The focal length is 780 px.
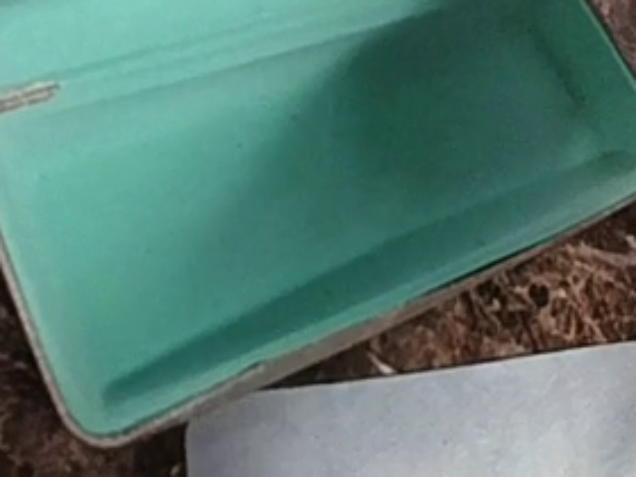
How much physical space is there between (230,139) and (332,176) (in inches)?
0.93

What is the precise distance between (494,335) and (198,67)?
0.287 feet

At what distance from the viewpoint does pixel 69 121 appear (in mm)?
145

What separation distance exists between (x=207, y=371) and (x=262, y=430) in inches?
0.82

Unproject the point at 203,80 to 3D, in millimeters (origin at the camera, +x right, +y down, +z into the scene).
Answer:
(-24, -33, 161)

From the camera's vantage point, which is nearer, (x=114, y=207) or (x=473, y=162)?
(x=114, y=207)

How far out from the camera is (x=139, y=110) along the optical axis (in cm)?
15.5

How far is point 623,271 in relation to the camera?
19.1 centimetres

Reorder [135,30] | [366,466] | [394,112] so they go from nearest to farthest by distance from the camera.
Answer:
[135,30], [366,466], [394,112]

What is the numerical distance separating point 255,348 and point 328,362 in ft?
0.07

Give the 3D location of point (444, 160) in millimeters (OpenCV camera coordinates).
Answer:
(30, -18, 180)

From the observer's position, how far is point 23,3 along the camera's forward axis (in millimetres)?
106

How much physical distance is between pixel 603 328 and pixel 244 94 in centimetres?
10.3

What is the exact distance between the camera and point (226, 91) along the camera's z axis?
0.17 m

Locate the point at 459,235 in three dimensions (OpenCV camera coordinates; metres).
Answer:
(0.031, -0.001, 0.171)

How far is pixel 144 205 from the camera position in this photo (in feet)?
0.50

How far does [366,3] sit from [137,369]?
94 millimetres

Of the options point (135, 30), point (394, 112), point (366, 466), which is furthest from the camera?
point (394, 112)

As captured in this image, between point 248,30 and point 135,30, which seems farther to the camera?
point 248,30

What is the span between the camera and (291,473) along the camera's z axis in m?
0.15

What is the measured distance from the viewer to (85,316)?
140 millimetres

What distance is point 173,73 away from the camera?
0.506 ft

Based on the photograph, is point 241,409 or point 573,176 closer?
point 241,409
